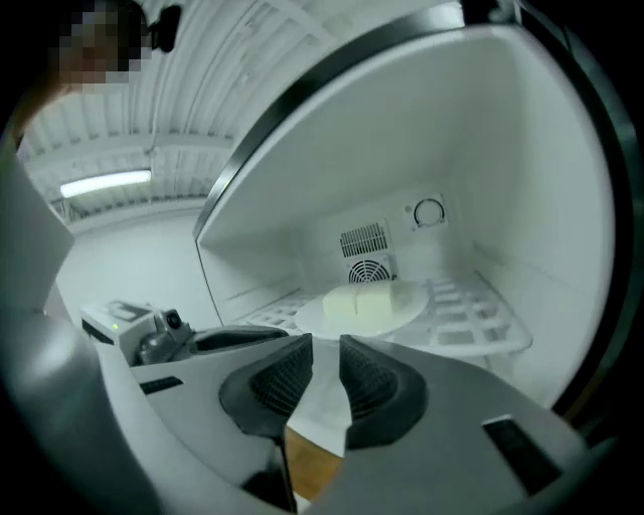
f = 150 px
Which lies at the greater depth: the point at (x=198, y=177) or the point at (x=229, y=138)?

the point at (x=198, y=177)

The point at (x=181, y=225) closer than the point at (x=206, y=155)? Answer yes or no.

no

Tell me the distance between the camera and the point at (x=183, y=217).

2.79 m

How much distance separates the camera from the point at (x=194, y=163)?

1.96 m

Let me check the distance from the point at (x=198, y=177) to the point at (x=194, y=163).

0.44 m

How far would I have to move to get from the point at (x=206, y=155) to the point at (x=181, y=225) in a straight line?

1.82 m

